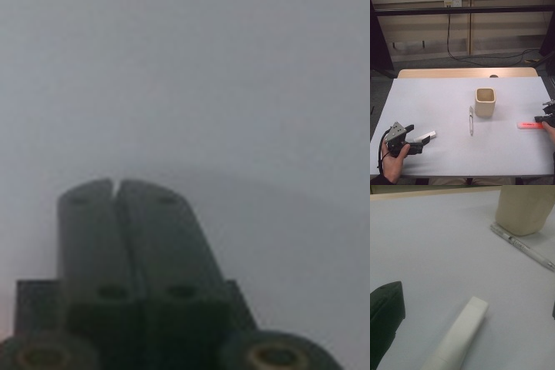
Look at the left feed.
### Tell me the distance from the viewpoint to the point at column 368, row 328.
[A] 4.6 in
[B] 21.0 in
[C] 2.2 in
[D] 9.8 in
A

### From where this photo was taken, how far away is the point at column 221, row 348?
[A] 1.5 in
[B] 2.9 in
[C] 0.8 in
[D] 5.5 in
B

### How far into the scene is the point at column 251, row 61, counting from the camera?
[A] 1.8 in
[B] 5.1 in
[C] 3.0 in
B

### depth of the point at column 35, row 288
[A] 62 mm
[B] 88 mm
B

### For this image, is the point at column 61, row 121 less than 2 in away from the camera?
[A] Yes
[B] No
B

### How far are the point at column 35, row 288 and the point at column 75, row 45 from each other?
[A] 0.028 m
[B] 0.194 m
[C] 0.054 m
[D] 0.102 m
C

